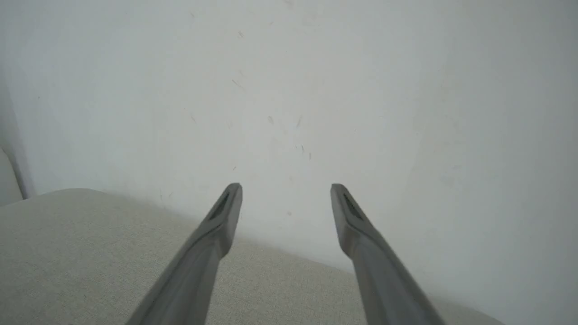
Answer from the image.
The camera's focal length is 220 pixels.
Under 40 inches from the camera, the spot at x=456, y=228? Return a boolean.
true
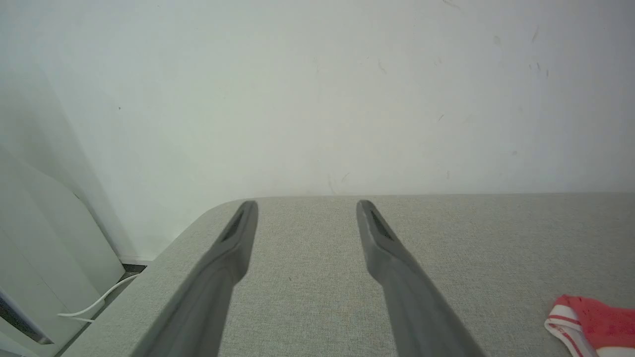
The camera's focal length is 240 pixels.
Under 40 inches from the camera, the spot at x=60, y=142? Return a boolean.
true
